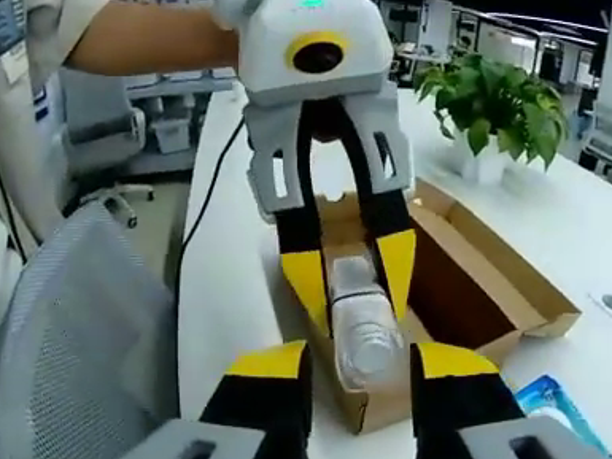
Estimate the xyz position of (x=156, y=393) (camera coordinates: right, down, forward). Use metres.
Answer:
(-0.185, 0.197, 0.340)

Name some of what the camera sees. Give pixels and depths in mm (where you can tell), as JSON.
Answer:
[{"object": "potted plant", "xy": [495, 108], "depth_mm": 573}, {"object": "open brown shoe box", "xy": [488, 285]}, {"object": "pack", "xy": [566, 410], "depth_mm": 206}]

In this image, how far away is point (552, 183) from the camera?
0.719m

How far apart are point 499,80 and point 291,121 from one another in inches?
22.27

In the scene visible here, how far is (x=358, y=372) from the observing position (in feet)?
0.393

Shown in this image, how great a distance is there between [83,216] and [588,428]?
0.531m

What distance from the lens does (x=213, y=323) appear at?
1.237 ft

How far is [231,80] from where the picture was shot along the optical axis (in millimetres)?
2177

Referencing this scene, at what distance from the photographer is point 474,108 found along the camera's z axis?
1.927 feet

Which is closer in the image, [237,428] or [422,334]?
[237,428]

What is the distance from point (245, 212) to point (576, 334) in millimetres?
558

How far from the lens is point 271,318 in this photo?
387 mm

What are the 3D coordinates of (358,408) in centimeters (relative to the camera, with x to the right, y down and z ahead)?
(3.6, 14.3, 23.5)

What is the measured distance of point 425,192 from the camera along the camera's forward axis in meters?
0.505

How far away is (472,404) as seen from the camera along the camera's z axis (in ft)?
0.211

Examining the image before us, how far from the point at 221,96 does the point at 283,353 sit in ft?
5.100

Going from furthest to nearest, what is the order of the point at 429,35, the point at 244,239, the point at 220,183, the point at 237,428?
1. the point at 429,35
2. the point at 220,183
3. the point at 244,239
4. the point at 237,428

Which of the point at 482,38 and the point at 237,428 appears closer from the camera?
the point at 237,428
